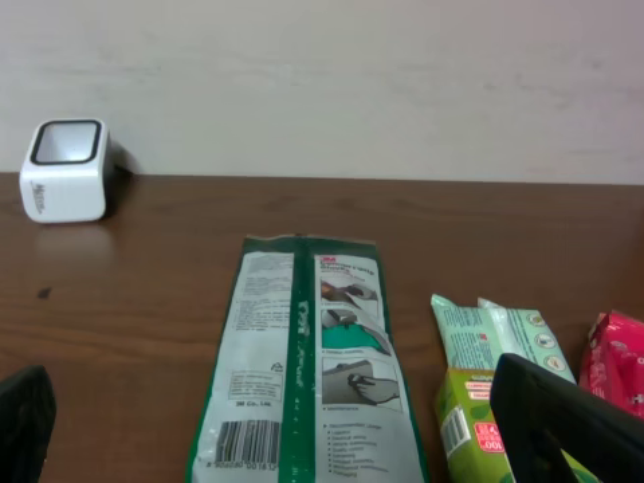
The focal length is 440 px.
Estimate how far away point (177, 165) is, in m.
0.618
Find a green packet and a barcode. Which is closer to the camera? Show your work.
Green packet: at (487, 330), depth ≈ 31.9 cm
Barcode: at (248, 438), depth ≈ 25.4 cm
Depths: 25.4 < 31.9
Answer: barcode
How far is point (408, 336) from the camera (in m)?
0.350
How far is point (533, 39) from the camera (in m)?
0.527
